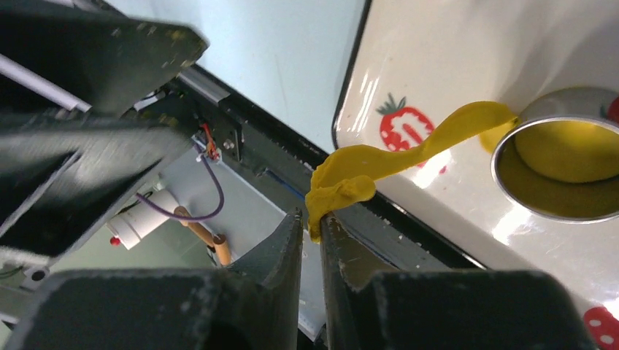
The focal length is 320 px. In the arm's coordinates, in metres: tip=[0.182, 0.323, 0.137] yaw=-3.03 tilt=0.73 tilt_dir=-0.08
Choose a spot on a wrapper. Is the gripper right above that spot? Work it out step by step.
Wrapper: pixel (421, 151)
Going straight down, the gripper lands at: (426, 111)
Error right in the picture ≈ 0.024 m
Error up in the picture ≈ 0.016 m, after correcting for the viewing angle (in raw pixels, the point is below the landing spot)
Picture right, in the arm's axes = (cos(yaw), sin(yaw)) = (cos(-3.03), sin(-3.03)) = (-0.994, -0.111)
Picture up, in the arm's axes = (-sin(yaw), cos(yaw)) = (0.111, -0.994)
Move = error right * picture right + error up * picture up = 0.024 * (-0.994, -0.111) + 0.016 * (0.111, -0.994) = (-0.022, -0.019) m
New position = tip + move = (0.182, 0.323) + (-0.022, -0.019) = (0.160, 0.304) m
Distance to move = sqrt((-0.022)^2 + (-0.019)^2) = 0.029 m
Lined up (within 0.02 m)? 0.029 >= 0.02, so no
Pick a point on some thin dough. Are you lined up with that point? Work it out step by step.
Thin dough: pixel (387, 157)
Going straight down, the gripper lands at: (426, 111)
Error right in the picture ≈ 0.014 m, after correcting for the viewing angle (in raw pixels, the point is left of the landing spot)
Error up in the picture ≈ 0.017 m, after correcting for the viewing angle (in raw pixels, the point is below the landing spot)
Picture right, in the arm's axes = (cos(yaw), sin(yaw)) = (cos(-3.03), sin(-3.03)) = (-0.994, -0.111)
Picture up, in the arm's axes = (-sin(yaw), cos(yaw)) = (0.111, -0.994)
Move = error right * picture right + error up * picture up = 0.014 * (-0.994, -0.111) + 0.017 * (0.111, -0.994) = (-0.012, -0.018) m
New position = tip + move = (0.182, 0.323) + (-0.012, -0.018) = (0.170, 0.305) m
Distance to move = sqrt((-0.012)^2 + (-0.018)^2) = 0.022 m
Lined up (within 0.02 m)? 0.022 >= 0.02, so no
